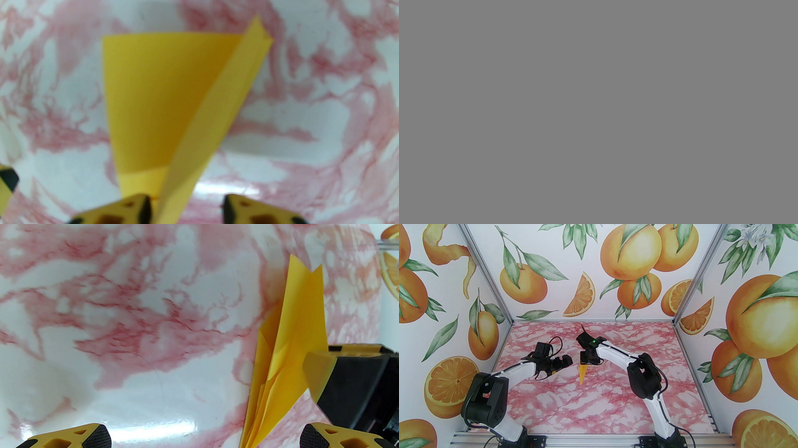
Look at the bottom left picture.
Where is the paper plane at (291, 339) left-right relative to the gripper fingers, and how far? Say it as you would aloud. Right: nine centimetres
Measured only along the gripper's pointing direction, how far away from the fingertips is the paper plane at (291, 339)? Say it as you would aloud. Ten centimetres
